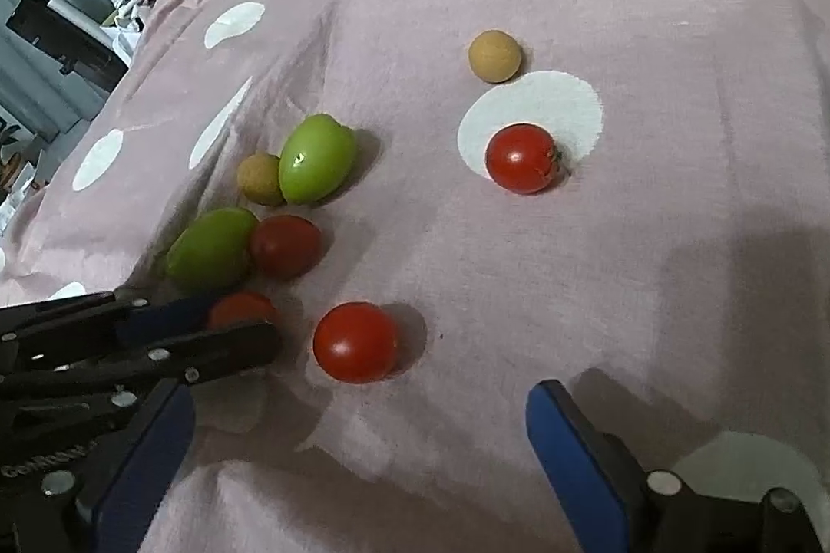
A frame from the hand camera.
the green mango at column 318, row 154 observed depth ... 21.1 cm
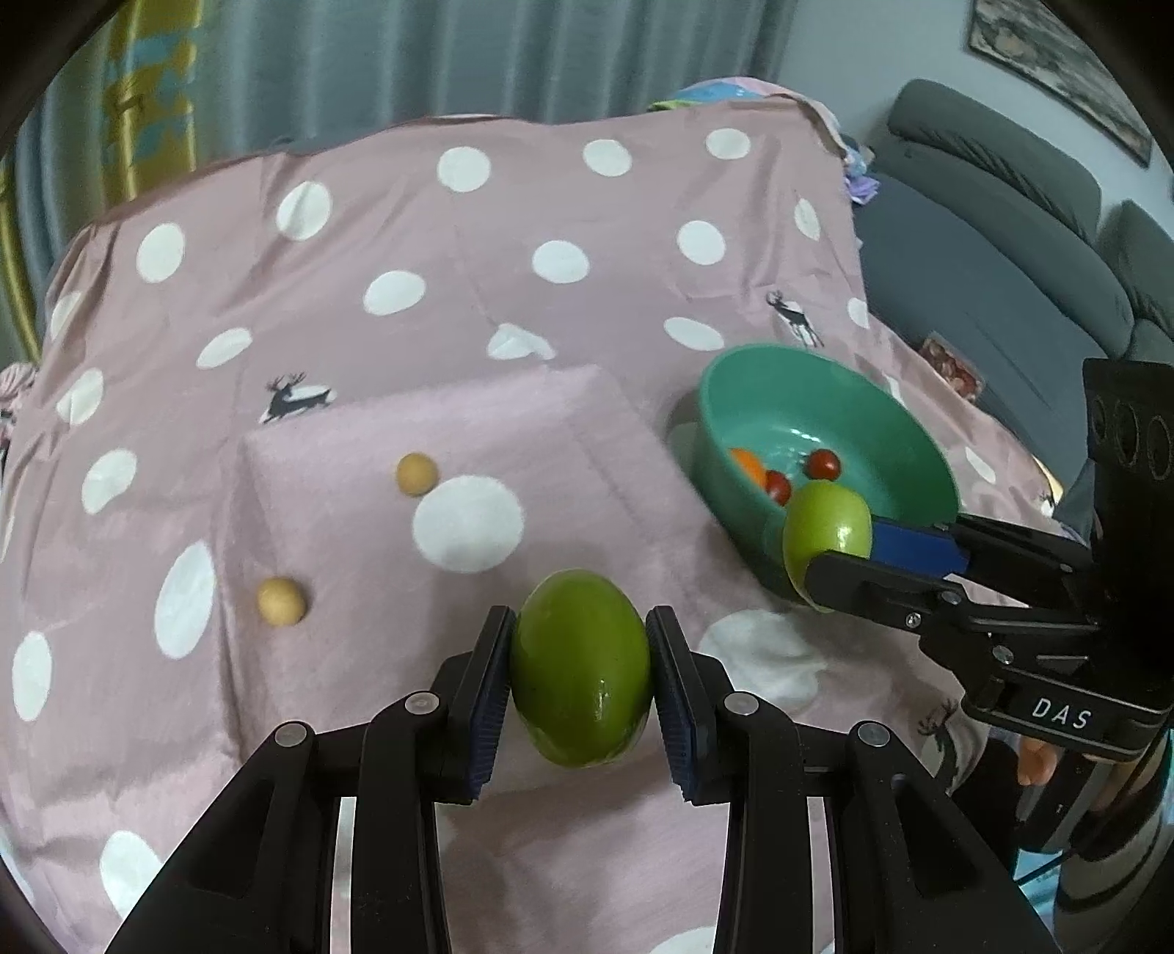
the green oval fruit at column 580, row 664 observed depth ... 9.1 cm
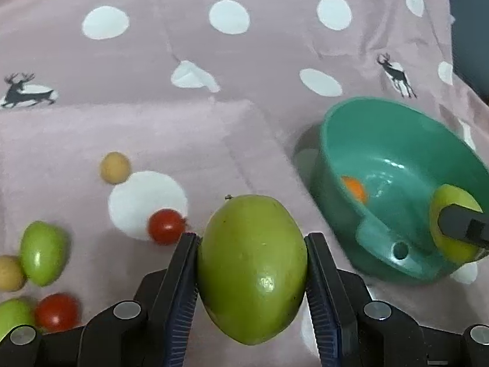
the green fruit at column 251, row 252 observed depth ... 9.6 cm
